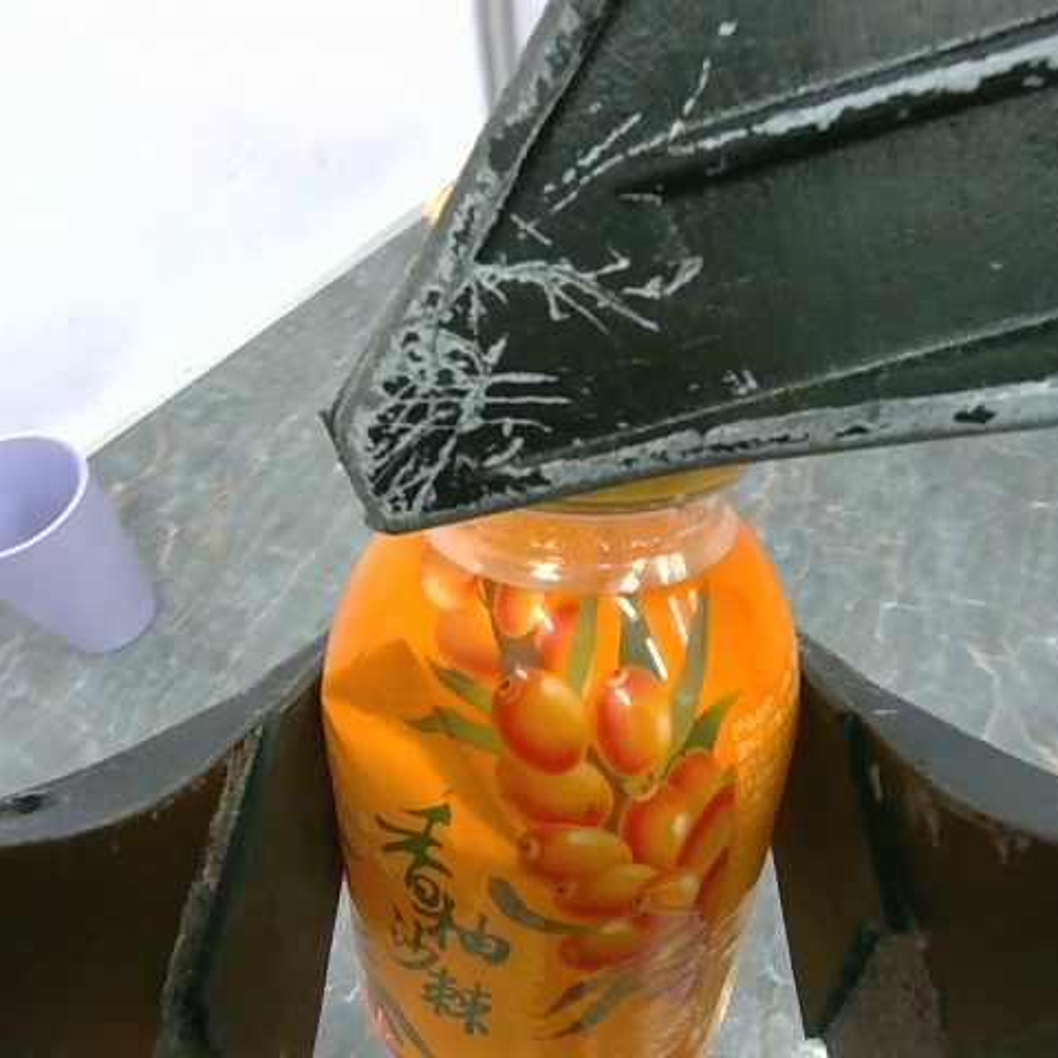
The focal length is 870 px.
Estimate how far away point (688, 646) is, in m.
0.10
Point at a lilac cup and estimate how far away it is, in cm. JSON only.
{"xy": [20, 516], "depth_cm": 50.4}
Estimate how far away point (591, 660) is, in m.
0.09
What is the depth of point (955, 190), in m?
0.06
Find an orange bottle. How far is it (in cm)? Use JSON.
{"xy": [558, 688], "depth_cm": 9.3}
